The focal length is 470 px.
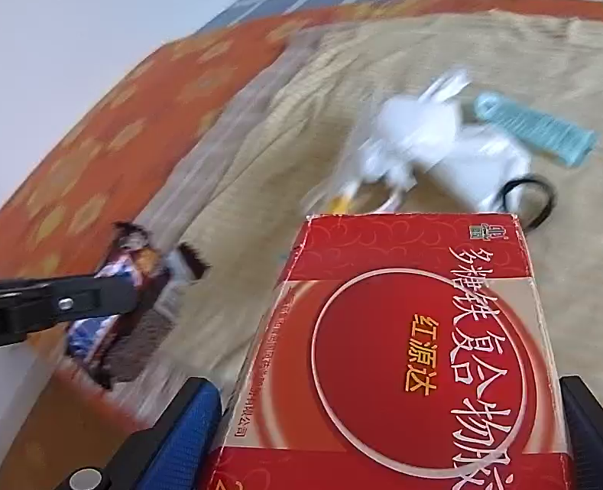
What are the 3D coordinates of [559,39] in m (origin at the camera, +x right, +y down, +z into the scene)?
(0.253, -0.214, 0.392)

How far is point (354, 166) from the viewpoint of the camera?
301 mm

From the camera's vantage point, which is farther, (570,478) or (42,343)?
(42,343)

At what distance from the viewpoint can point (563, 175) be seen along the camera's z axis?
283 mm

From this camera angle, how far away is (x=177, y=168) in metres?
0.494

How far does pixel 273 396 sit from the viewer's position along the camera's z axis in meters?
0.106

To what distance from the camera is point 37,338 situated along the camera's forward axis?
1.382 ft

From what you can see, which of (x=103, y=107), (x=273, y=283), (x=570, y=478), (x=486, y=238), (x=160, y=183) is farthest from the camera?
(x=103, y=107)

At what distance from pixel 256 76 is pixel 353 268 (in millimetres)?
490

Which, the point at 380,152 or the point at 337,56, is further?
the point at 337,56

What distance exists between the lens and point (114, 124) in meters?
0.729

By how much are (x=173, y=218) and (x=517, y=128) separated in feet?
1.006

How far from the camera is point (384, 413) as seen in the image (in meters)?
0.097

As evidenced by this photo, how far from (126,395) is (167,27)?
0.926m

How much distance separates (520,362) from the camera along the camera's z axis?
9.9 centimetres

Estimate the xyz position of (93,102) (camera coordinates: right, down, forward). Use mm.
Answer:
(-446, -293, 893)

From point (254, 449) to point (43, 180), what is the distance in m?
0.785
